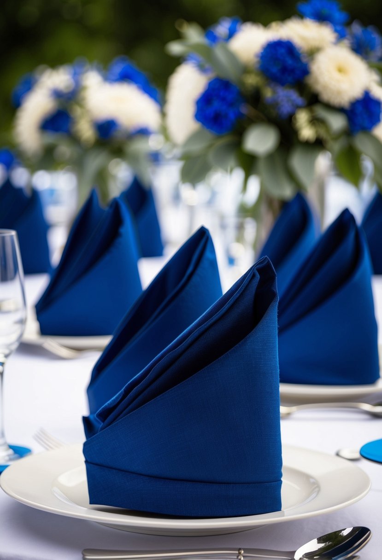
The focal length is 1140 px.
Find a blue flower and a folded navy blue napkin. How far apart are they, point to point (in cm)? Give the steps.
Blue flower: pixel (220, 106), depth ≈ 155.2 cm
Folded navy blue napkin: pixel (200, 417), depth ≈ 91.1 cm
Difference across the image ≈ 34.7 cm
Depth difference = 155.2 - 91.1 = 64.1 cm
Straight-line distance = √(difference across the image² + depth difference²) = √(34.7² + 64.1²) = 72.9 cm
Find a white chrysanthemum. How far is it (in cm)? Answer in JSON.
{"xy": [184, 101], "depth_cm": 167.9}
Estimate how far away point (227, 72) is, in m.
1.588
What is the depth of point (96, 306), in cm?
130.9
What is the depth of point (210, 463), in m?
0.915
